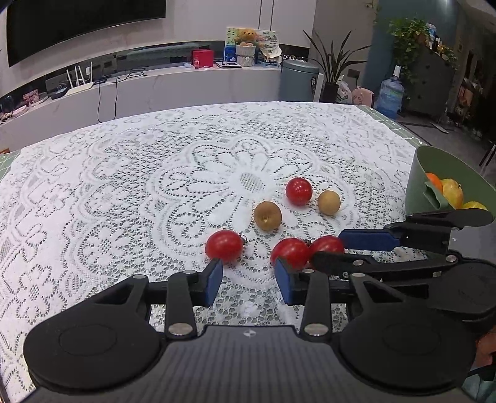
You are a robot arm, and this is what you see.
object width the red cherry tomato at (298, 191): 29 millimeters
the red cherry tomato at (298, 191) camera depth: 240 millimeters
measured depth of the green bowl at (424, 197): 182 millimeters
